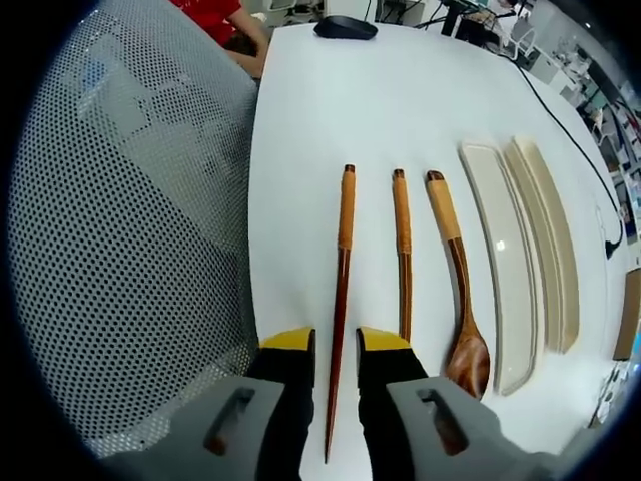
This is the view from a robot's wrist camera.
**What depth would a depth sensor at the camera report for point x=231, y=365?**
Maybe 116 mm.

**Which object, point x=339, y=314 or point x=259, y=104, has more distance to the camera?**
Point x=259, y=104, I'd say.

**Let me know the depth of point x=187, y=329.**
Estimated at 96 mm.

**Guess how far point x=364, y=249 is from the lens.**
That's 137 mm.

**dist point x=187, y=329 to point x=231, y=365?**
About 44 mm apart.

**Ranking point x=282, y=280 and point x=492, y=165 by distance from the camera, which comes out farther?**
Point x=492, y=165 is further away.

